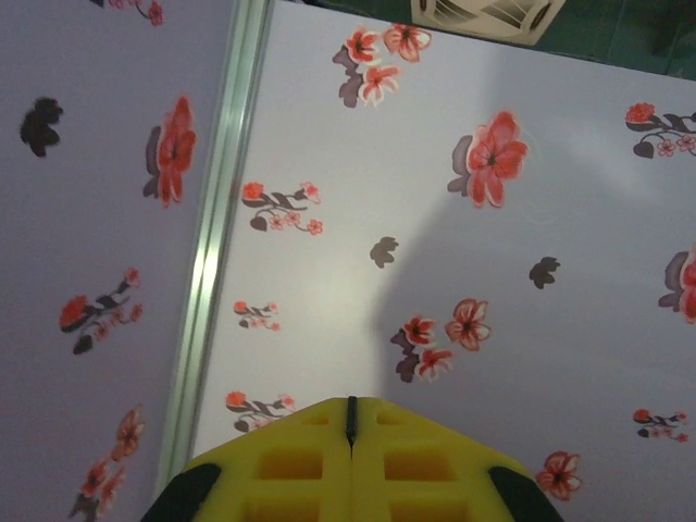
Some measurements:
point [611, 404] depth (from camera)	54.7 centimetres
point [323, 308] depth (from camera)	58.0 centimetres
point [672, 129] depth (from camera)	49.7 centimetres
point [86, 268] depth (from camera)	37.3 centimetres
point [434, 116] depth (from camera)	52.9 centimetres
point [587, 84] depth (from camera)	50.2 centimetres
